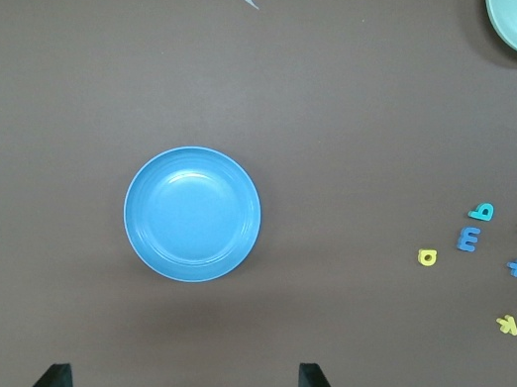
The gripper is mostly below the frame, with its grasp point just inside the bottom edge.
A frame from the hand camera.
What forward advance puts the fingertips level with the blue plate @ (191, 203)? About 41.3 centimetres.
